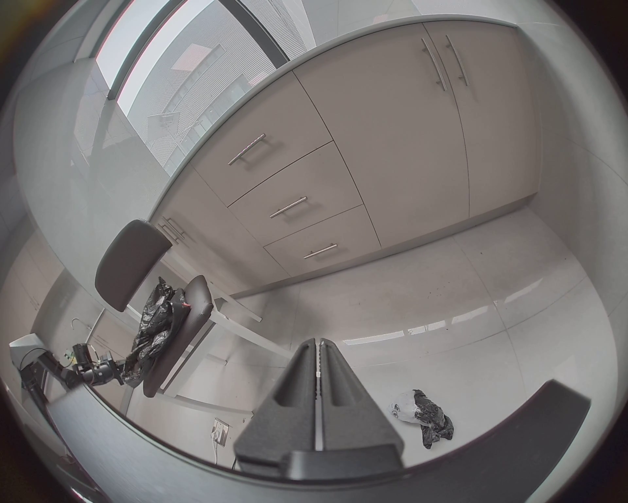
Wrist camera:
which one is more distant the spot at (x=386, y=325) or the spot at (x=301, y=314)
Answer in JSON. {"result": "spot at (x=301, y=314)"}
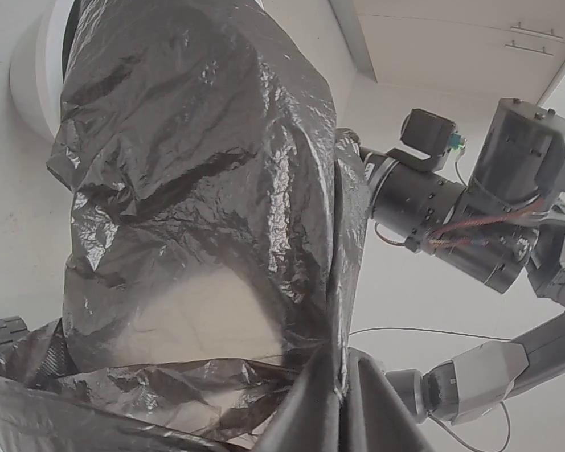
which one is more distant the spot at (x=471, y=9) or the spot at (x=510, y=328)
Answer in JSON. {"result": "spot at (x=510, y=328)"}
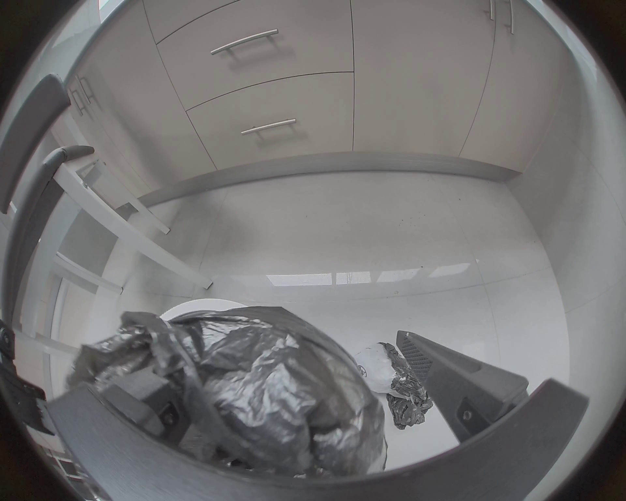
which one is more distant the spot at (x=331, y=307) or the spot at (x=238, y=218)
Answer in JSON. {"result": "spot at (x=238, y=218)"}
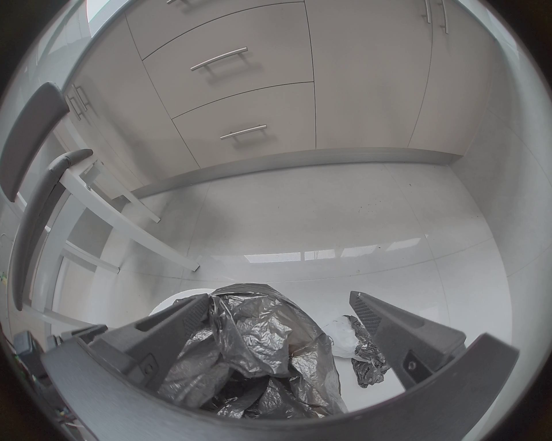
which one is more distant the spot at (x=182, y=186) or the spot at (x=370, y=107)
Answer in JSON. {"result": "spot at (x=182, y=186)"}
